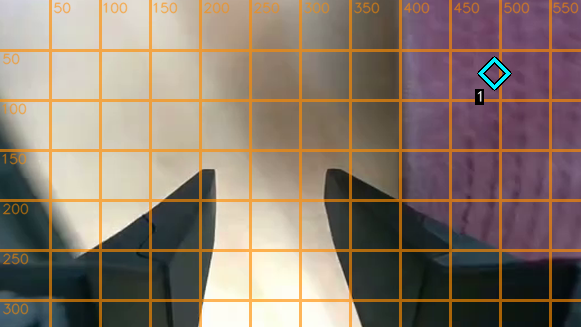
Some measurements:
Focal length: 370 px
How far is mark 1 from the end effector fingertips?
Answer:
69 millimetres
